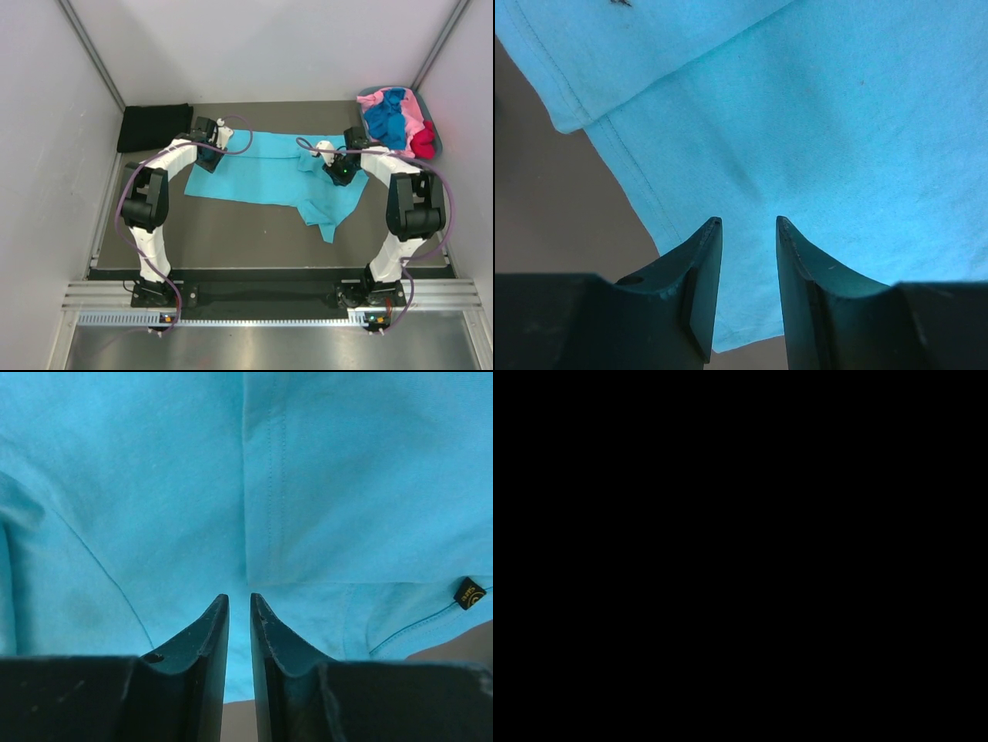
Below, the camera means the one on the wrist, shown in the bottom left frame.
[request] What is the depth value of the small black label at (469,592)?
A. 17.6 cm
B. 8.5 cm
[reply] A
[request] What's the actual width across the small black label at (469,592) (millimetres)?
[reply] 13 mm
